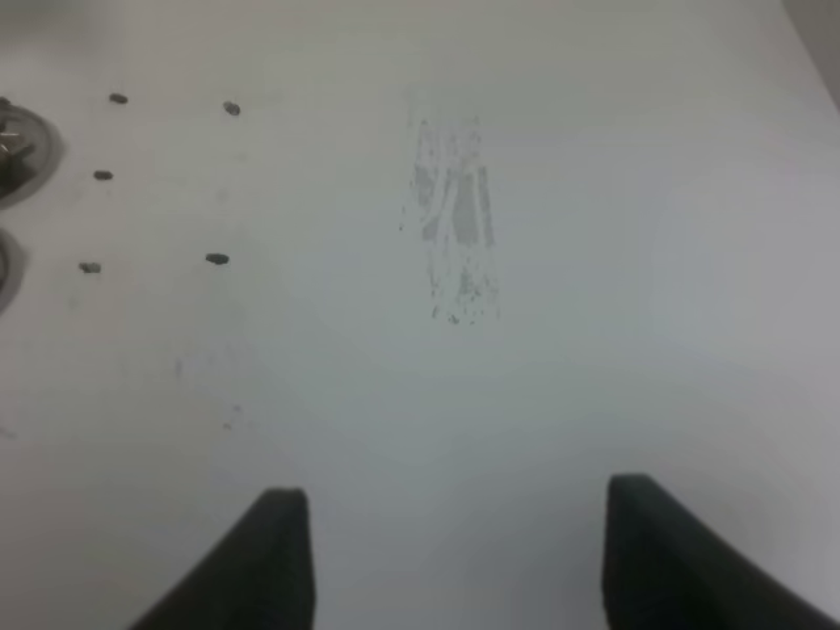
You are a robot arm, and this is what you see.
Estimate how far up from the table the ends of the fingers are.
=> 9.5 in
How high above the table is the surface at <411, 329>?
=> 0.0 in
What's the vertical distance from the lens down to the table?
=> 14.0 in
